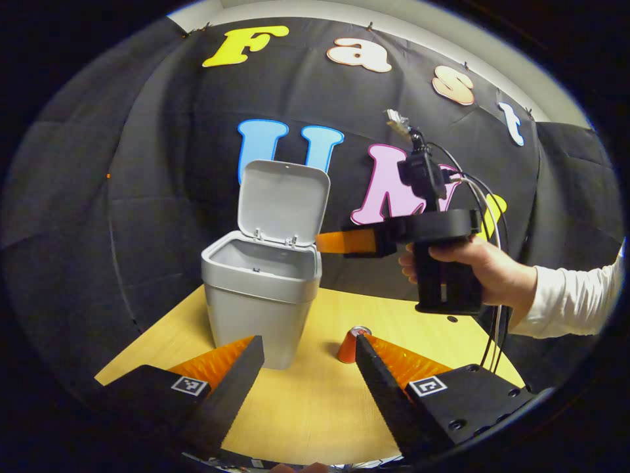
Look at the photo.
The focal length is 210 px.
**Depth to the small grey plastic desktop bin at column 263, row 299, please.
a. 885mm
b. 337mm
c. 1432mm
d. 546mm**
b

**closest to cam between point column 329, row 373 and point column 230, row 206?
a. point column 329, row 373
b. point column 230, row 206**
a

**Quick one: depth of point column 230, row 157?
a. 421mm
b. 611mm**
b

